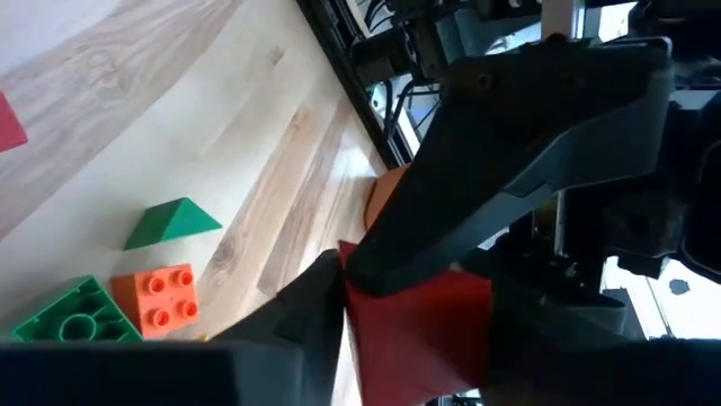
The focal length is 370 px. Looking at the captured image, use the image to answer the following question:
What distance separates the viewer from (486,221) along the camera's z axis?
0.270ft

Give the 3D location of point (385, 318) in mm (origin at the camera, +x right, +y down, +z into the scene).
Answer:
(4, 23, 76)

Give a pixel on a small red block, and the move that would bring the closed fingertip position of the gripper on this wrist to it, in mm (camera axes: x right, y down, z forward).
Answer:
(419, 321), offset (1, 6, -32)

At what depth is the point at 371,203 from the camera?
1.485 feet

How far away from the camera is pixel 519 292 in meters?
0.078

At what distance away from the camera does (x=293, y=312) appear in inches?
2.65

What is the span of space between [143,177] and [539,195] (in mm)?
203

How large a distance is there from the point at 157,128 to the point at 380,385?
0.672 ft

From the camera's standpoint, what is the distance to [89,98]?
184mm

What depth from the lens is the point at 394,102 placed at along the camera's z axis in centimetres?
51.8

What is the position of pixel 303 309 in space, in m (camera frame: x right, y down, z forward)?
(-0.012, 0.020, 0.070)

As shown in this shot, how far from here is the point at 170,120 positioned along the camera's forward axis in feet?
0.740

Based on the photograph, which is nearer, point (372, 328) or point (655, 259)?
point (372, 328)

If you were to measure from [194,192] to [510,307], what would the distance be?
0.212 meters

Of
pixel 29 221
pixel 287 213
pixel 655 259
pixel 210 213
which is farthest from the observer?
pixel 287 213

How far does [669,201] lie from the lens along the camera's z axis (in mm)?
116

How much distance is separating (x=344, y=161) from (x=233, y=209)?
18.6cm

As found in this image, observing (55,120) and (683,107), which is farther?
(55,120)
